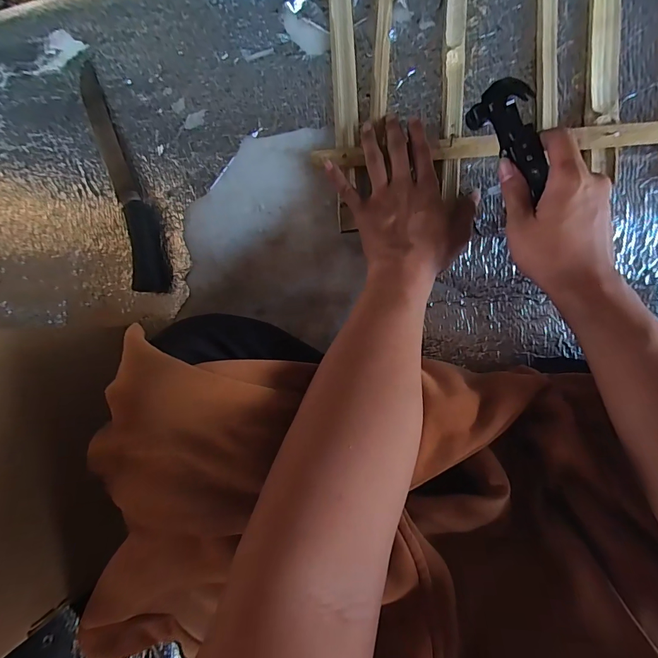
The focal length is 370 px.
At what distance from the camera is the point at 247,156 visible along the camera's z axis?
407 millimetres

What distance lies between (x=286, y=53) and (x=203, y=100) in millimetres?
107

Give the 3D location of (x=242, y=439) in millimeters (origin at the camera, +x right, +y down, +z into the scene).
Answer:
(-55, 69, 231)

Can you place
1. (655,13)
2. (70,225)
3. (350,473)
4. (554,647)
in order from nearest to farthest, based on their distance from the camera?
(350,473), (554,647), (655,13), (70,225)

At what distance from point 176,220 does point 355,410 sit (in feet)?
1.090

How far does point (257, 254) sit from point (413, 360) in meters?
0.236

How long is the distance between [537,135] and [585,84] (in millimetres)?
126

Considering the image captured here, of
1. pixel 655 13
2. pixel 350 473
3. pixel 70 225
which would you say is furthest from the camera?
pixel 70 225

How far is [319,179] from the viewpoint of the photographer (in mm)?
401

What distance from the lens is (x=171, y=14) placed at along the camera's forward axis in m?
0.432

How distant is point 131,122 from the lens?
0.441 m

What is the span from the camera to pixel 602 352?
26.5 centimetres

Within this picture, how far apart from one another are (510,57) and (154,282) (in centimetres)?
45.1

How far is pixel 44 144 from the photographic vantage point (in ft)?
1.523

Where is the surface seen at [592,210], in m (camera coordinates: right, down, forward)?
(0.197, -0.089, 0.276)

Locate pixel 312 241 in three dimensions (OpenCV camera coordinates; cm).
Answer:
(-1.8, -9.9, 41.6)

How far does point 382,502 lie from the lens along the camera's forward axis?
20.6cm

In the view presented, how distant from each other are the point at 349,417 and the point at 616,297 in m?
0.209

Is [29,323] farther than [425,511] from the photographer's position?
Yes

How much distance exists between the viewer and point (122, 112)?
443 mm

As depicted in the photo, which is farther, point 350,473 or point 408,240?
point 408,240

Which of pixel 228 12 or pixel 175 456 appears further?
pixel 228 12

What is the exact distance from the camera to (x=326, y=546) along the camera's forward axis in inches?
6.86
